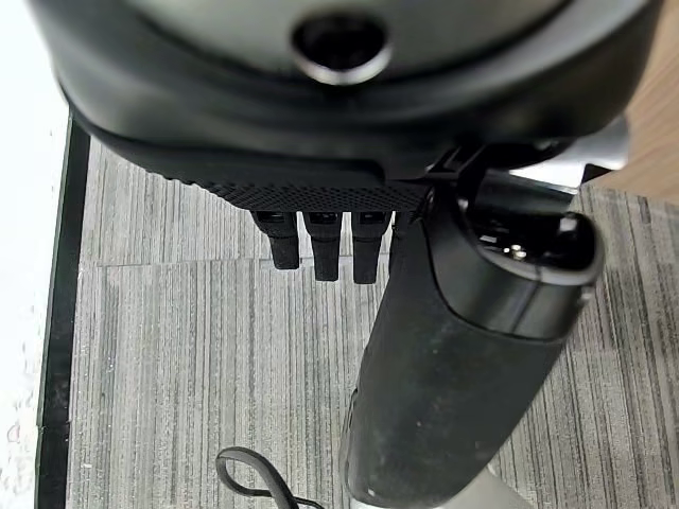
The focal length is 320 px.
Input: does the spot at pixel [271, 348] exceed 110 cm in distance from the camera
Write 1 for yes and 0 for no.
Output: 0
Input: Find the distance between the spot at pixel [146, 434] and the spot at pixel [237, 262]. Report lengths in centimetres.
Output: 31.8
Input: Out of the spot at pixel [403, 464] and the spot at pixel [609, 438], which is closer in?
Output: spot at pixel [403, 464]
Input: How far apart, point to point, are the spot at pixel [314, 326] and the spot at pixel [403, 464]? Report lengths in centimetres.
Output: 49.8
